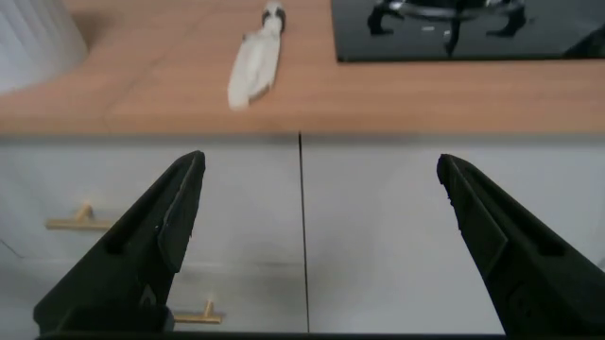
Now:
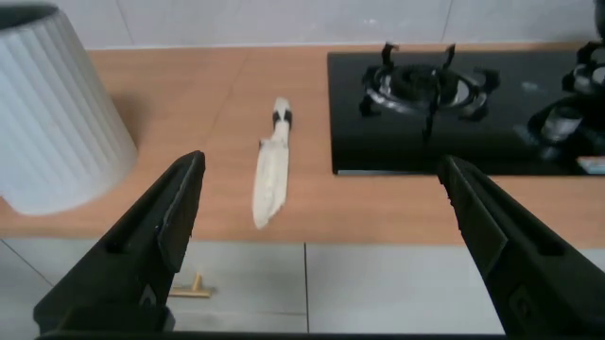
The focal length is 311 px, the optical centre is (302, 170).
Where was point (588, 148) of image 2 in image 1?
out of view
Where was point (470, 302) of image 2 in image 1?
hidden
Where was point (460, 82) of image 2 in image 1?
out of view
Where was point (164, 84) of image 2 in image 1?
[136, 4]
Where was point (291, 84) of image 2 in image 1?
[286, 1]
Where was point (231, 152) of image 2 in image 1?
[207, 49]
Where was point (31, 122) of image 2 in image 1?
out of view
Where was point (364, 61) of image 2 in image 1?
out of view
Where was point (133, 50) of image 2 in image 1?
out of view
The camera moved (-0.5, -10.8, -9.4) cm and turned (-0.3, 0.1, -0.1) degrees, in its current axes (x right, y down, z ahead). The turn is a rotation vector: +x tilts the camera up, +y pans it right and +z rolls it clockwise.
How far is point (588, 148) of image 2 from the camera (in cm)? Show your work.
Match in image 1: out of view, so can't triangulate
Depth ≈ 41.1 cm
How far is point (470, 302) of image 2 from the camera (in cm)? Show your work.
Match in image 1: hidden, so can't triangulate
Depth ≈ 45.1 cm
